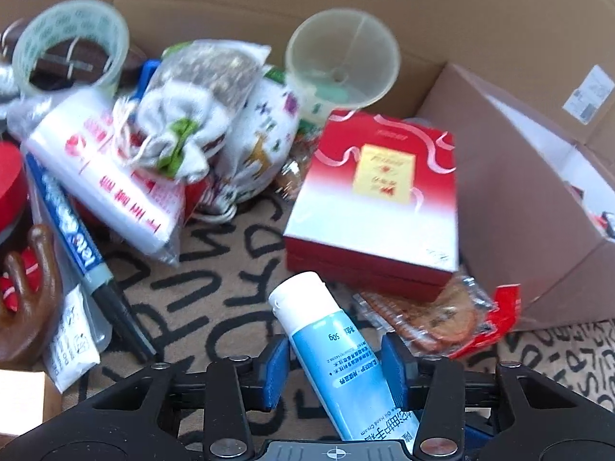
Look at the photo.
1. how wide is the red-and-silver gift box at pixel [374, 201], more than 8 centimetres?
yes
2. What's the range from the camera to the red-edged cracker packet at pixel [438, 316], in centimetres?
About 23.0 centimetres from the camera.
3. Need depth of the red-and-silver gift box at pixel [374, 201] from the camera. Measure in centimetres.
I'd estimate 22.3 centimetres.
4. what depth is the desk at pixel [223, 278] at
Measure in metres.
The depth is 0.210 metres.
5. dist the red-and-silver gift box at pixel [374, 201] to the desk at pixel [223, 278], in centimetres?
They're about 10.5 centimetres apart.
